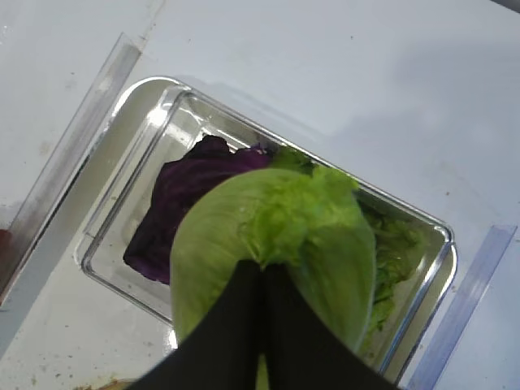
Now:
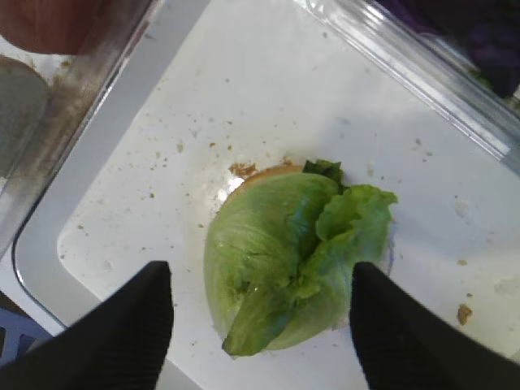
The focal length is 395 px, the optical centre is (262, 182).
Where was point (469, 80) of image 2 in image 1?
hidden
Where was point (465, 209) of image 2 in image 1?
out of view
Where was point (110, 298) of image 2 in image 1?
on the gripper
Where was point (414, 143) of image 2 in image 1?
hidden
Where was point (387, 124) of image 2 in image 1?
[177, 343]
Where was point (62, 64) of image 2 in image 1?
out of view
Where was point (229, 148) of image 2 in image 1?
[69, 376]
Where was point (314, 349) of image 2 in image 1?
out of view
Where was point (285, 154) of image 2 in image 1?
[110, 375]
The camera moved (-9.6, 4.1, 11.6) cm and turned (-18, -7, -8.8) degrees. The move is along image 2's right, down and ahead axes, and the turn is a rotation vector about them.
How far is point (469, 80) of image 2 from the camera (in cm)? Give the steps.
In image 1: hidden, so can't triangulate
Depth by eye ≈ 18.2 cm
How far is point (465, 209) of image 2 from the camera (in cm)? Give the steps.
In image 1: out of view, so can't triangulate
Depth by eye ≈ 19.6 cm
